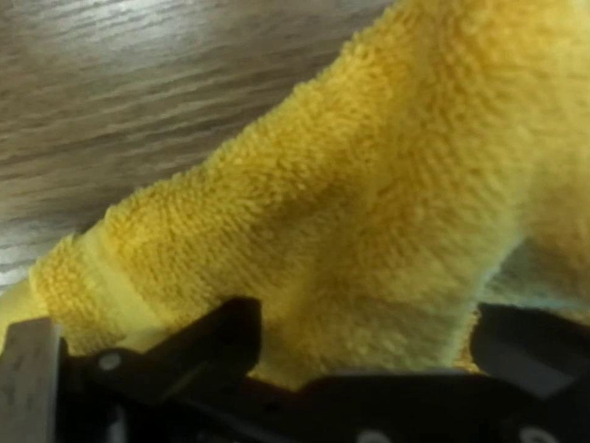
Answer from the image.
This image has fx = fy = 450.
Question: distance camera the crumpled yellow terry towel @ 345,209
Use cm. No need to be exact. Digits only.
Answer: 12

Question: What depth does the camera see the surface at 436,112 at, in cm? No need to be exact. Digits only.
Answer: 10

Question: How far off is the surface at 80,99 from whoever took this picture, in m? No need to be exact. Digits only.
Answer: 0.14

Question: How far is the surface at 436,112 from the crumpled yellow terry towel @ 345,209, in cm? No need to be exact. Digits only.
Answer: 3

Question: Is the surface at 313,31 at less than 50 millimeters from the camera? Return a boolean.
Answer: False

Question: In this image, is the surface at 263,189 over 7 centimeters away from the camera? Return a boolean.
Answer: True

